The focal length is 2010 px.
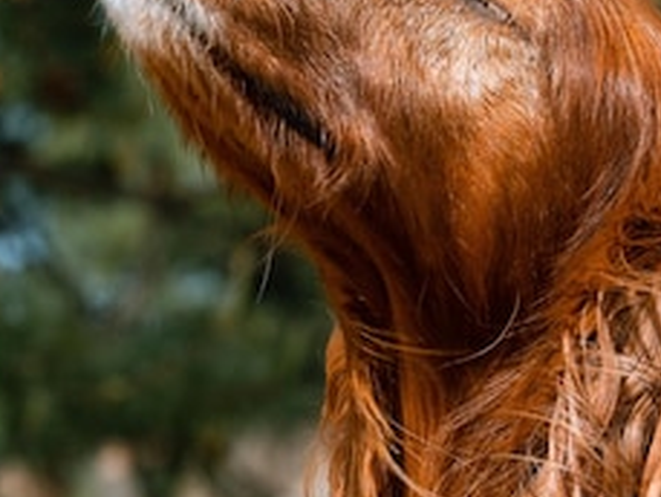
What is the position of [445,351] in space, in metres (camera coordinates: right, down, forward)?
(0.16, 0.14, 2.74)

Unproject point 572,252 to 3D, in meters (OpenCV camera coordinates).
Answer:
(0.32, 0.01, 2.64)

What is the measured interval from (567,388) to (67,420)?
2.14 m

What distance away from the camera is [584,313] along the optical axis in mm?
2611

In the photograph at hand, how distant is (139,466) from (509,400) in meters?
2.26

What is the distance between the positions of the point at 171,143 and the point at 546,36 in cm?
367

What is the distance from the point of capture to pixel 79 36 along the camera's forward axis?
495 centimetres

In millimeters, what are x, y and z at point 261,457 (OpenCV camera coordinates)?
(-293, 884, 8476)

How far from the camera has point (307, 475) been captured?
3.02m

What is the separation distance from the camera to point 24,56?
4941 mm

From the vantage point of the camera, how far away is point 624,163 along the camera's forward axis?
2633mm

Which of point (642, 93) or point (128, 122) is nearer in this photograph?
point (642, 93)

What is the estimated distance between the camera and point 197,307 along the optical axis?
508 cm

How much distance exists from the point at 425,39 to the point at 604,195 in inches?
12.4

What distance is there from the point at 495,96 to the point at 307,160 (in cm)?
26

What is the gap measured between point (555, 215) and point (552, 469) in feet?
1.14

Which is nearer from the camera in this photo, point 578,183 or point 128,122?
point 578,183

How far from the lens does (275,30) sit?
263cm

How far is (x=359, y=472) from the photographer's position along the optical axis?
286 centimetres

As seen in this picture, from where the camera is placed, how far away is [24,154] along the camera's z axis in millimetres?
5483
